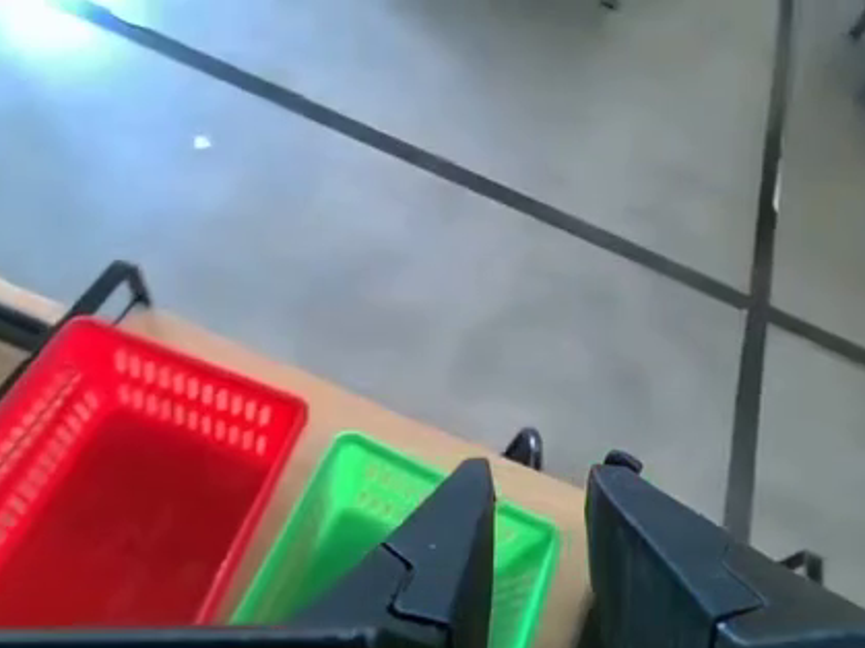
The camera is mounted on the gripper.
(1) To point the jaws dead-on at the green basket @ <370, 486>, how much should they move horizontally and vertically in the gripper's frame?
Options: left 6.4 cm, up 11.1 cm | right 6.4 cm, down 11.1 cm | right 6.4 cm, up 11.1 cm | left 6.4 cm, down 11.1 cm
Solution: left 6.4 cm, down 11.1 cm
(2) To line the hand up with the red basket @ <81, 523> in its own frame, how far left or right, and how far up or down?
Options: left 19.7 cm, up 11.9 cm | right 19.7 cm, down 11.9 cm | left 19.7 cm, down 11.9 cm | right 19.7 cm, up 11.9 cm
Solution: left 19.7 cm, down 11.9 cm
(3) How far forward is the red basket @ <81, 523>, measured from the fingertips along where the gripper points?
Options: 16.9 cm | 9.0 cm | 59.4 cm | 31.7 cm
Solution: 16.9 cm
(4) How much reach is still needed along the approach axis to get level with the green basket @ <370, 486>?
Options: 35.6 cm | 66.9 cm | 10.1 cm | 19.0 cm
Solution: 19.0 cm
